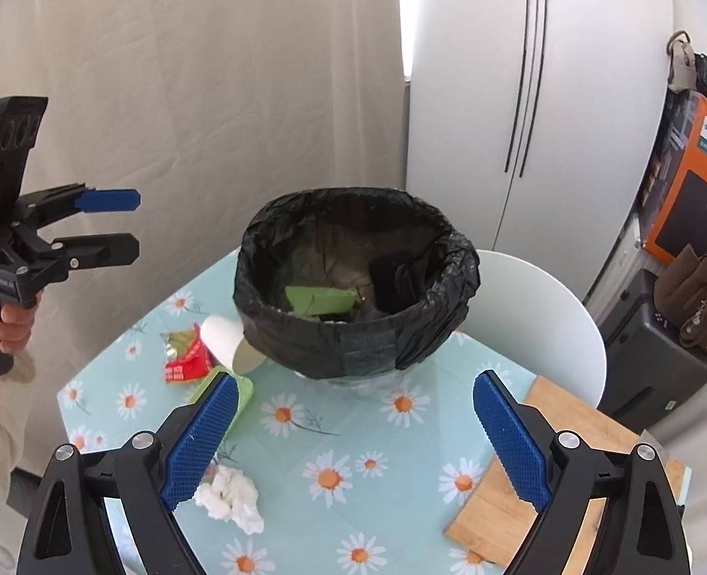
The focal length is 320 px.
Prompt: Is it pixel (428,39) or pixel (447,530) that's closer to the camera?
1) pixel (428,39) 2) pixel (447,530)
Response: 2

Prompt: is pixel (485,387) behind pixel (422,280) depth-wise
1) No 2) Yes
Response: 1

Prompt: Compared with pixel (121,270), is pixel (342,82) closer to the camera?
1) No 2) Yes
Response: 1

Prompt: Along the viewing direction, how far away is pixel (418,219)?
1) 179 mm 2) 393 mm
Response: 2

